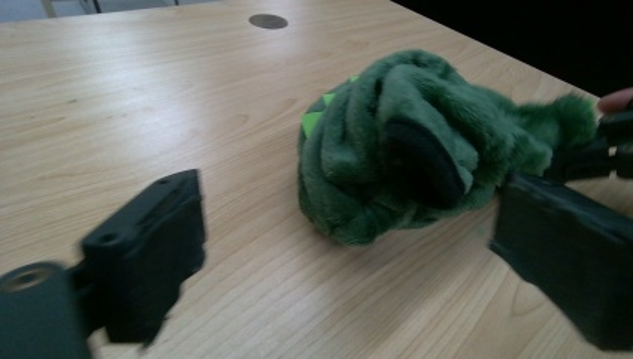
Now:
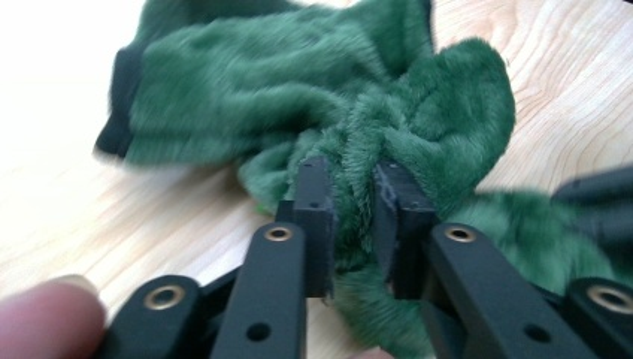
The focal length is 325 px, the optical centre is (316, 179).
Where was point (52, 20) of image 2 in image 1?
[150, 76]
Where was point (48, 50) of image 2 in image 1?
[148, 99]
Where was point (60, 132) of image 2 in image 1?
[160, 162]
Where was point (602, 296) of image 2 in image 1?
on the gripper
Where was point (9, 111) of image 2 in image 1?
[123, 143]
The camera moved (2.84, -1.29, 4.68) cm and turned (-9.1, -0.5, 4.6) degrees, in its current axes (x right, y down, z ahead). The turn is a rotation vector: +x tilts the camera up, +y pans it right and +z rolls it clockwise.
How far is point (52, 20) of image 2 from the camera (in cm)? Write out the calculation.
In image 1: (150, 76)
Lens distortion: small
Corrected for the turn = (150, 76) rotated by (9.1, 0.5, -4.6) degrees = (133, 31)
Disparity in x = 133 - 52 = 81 px
Pixels from centre = 133 - 316 = -183 px
Depth = (focal length · move right - pixels from centre · move ahead) / disparity = (325 · 2.84 - (-183) · 4.68) / 81 = (923 - (-856.44)) / 81 = 1779.44 / 81 = 22.0 cm
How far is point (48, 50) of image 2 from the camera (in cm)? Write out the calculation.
In image 1: (148, 99)
Lens distortion: small
Corrected for the turn = (148, 99) rotated by (9.1, 0.5, -4.6) degrees = (135, 57)
Disparity in x = 135 - 48 = 87 px
Pixels from centre = 135 - 316 = -181 px
Depth = (focal length · move right - pixels from centre · move ahead) / disparity = (325 · 2.84 - (-181) · 4.68) / 87 = (923 - (-847.08)) / 87 = 1770.08 / 87 = 20.3 cm
